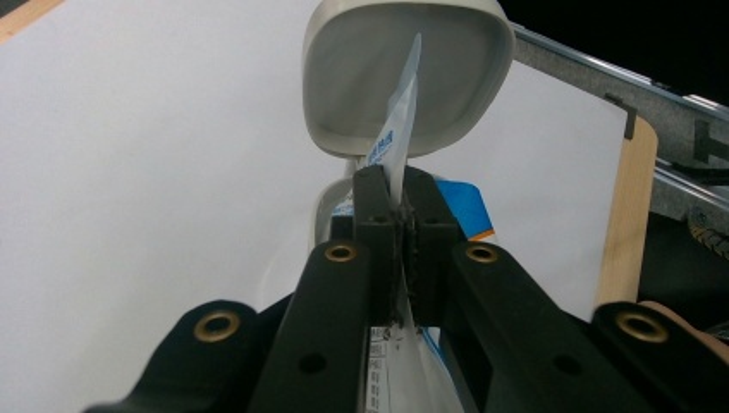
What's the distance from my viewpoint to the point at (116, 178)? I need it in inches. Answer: Maybe 10.2 in.
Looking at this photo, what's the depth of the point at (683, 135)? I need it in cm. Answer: Somewhere near 123.4 cm.
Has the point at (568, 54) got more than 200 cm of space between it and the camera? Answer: No.
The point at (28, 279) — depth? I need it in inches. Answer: The camera is 8.8 in from the point at (28, 279).
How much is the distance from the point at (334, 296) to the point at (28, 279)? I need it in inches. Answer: Roughly 10.1 in in a straight line.
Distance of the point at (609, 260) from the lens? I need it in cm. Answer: The depth is 29.4 cm.
